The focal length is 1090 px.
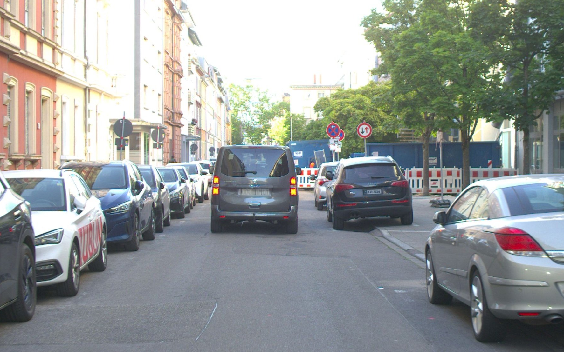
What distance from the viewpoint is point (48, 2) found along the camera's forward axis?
32.2 meters

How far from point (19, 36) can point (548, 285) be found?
2132cm

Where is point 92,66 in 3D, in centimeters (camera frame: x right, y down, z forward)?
(-692, -400, 3984)

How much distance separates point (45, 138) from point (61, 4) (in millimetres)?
5008

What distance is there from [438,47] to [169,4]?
40086 millimetres

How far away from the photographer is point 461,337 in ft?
31.6

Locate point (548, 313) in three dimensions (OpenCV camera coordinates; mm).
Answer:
(2071, 1067, 8483)

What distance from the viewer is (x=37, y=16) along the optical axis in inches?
1242

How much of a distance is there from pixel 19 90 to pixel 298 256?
46.7ft

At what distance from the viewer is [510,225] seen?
29.9 feet

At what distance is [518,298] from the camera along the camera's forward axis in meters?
8.62

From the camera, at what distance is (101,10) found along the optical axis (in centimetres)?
4085

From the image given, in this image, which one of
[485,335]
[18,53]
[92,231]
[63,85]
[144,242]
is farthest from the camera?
[63,85]

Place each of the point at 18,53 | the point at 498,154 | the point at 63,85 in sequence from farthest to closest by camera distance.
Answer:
1. the point at 498,154
2. the point at 63,85
3. the point at 18,53

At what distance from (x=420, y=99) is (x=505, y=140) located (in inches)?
370

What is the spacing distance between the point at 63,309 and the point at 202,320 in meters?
1.85

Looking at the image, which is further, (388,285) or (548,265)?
(388,285)

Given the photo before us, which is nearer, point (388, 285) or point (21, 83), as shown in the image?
point (388, 285)

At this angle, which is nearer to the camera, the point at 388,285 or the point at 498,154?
the point at 388,285

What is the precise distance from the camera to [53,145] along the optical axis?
111 ft

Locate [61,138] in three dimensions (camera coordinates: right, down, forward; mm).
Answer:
(-6916, -1155, 34177)

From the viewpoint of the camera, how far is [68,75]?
34.8 m

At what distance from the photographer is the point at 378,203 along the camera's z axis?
2489cm
